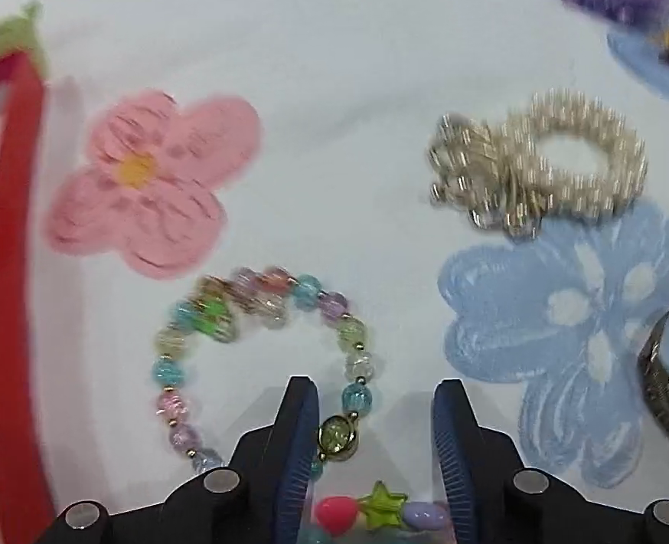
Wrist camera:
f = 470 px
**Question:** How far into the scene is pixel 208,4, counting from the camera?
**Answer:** The depth is 18.6 centimetres.

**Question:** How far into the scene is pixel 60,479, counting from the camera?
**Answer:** The depth is 11.3 centimetres.

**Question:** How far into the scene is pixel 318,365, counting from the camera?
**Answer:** The depth is 12.9 centimetres.

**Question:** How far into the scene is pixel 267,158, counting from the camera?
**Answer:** The depth is 15.6 centimetres.

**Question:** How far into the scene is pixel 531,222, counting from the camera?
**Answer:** The depth is 14.6 centimetres.

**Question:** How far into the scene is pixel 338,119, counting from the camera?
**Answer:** The depth is 16.2 centimetres.

